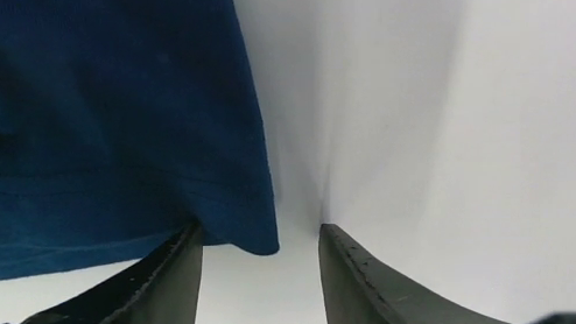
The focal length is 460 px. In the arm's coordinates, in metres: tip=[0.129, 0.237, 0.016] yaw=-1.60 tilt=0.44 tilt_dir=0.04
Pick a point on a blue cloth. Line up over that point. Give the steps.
Blue cloth: at (74, 117)
Where the gripper would land: (260, 235)
Error right in the image ≈ -0.052 m
Error up in the image ≈ 0.041 m
Image right, in the arm's axes = (cos(yaw), sin(yaw)) = (cos(-1.60), sin(-1.60)) = (-0.029, -1.000)
Image up, in the arm's axes = (-sin(yaw), cos(yaw)) = (1.000, -0.029)
Move = error right * image right + error up * image up = -0.052 * (-0.029, -1.000) + 0.041 * (1.000, -0.029) = (0.043, 0.051) m
Goal = tip + move = (0.129, 0.237) + (0.043, 0.051) = (0.172, 0.288) m
Length of the move = sqrt(0.043^2 + 0.051^2) = 0.067 m
Lined up before the move (within 0.02 m)? 0.067 >= 0.02, so no
